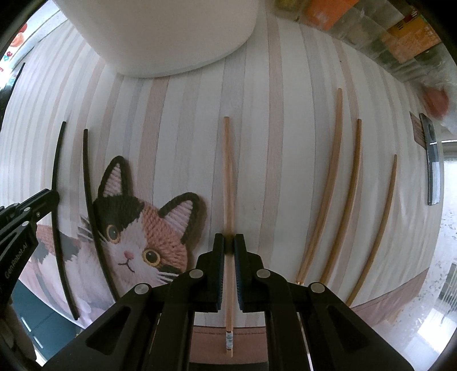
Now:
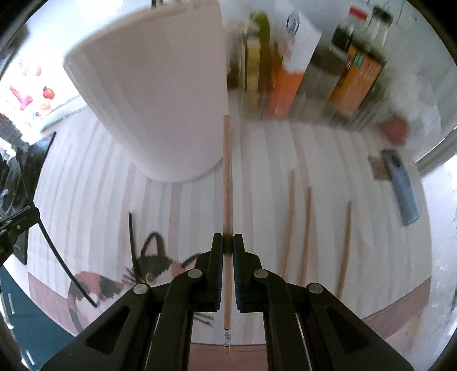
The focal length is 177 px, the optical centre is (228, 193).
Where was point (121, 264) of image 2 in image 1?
[75, 211]
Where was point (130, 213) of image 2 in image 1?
[86, 130]
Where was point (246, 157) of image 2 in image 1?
[277, 54]
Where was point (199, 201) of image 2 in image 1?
[196, 104]
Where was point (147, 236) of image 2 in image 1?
[107, 163]
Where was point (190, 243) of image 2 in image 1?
[174, 174]
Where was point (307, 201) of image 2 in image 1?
[355, 135]
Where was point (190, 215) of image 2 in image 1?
[177, 126]
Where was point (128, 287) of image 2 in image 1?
[86, 245]
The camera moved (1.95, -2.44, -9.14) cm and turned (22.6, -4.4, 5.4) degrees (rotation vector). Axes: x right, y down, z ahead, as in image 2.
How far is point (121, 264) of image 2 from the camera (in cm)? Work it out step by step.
In image 1: (75, 211)
Lens distortion: too large to triangulate
Depth ≈ 20.4 cm
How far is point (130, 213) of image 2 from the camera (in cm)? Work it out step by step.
In image 1: (86, 130)
Lens distortion: too large to triangulate
Depth ≈ 22.6 cm
